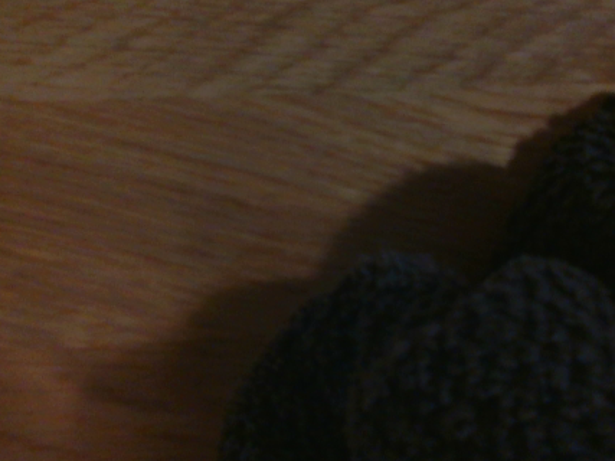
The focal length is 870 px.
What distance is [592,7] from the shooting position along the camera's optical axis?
0.19 meters

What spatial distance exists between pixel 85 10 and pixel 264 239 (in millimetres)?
61

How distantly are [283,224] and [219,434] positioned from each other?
0.139ft

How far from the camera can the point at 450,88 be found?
184 millimetres

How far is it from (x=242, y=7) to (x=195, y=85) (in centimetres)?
2.0

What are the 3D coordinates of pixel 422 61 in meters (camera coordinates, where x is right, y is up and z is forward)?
(0.025, 0.036, 0.186)

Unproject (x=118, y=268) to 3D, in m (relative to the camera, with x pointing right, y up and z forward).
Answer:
(-0.037, -0.007, 0.172)

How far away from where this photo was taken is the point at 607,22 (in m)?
0.19

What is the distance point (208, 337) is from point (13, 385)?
0.119ft

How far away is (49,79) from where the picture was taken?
17.9 cm

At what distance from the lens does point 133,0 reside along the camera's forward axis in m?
0.18

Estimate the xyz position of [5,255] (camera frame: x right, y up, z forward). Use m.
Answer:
(-0.058, -0.005, 0.171)

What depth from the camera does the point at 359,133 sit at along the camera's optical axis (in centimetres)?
18.1

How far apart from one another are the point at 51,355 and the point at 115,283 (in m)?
0.02

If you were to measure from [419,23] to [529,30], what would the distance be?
24 mm

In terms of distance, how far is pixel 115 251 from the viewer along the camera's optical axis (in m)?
0.17

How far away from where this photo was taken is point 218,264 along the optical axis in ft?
0.57

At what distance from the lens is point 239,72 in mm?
182
